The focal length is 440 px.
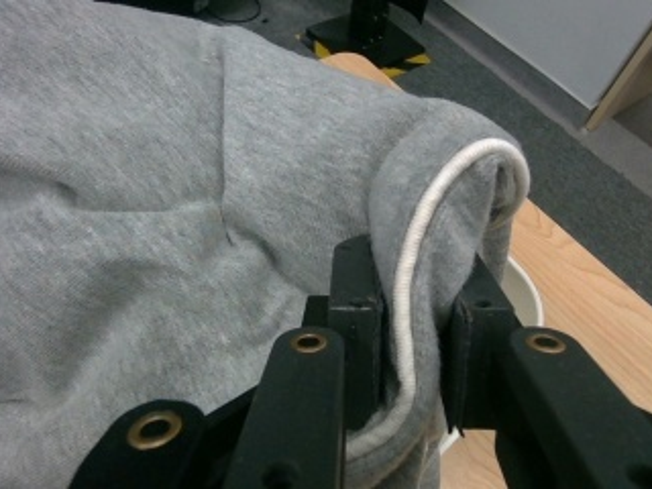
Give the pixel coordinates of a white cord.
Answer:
(412, 245)

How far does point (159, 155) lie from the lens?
4.13 inches

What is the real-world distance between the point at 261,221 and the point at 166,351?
34 mm

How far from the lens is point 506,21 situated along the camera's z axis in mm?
1405

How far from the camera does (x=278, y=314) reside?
101mm

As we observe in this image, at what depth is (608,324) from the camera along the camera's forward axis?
0.327 meters

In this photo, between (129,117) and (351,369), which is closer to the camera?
(351,369)

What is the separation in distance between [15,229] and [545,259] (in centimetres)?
35.9

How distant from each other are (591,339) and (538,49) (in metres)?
1.341

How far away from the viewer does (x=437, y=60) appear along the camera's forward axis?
4.908ft

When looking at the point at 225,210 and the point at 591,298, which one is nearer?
the point at 225,210

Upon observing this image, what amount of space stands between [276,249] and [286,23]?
163.2cm

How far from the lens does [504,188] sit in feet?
0.287

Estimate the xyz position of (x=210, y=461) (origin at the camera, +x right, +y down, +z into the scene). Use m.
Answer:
(-0.015, 0.028, 0.058)

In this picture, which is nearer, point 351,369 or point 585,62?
point 351,369

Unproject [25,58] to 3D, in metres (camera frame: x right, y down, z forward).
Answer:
(-0.066, -0.041, 0.103)

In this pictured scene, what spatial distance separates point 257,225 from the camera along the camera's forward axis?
0.101 meters

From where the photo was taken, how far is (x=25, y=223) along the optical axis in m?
0.098
